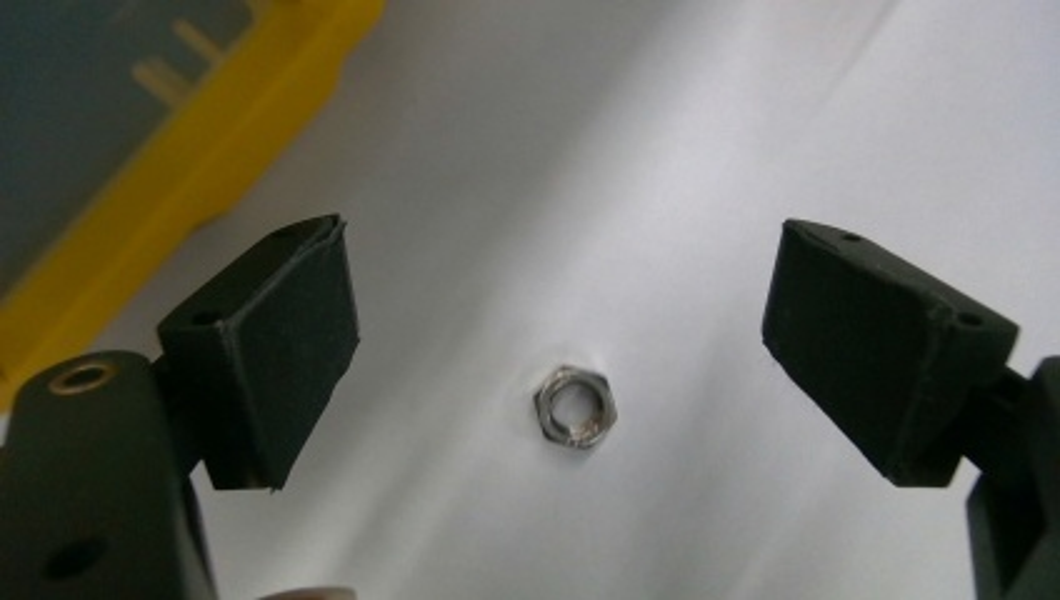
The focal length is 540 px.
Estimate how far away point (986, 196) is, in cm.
16.5
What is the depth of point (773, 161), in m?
0.166
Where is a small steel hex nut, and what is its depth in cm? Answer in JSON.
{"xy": [578, 436], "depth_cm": 15.5}
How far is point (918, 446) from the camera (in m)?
0.075
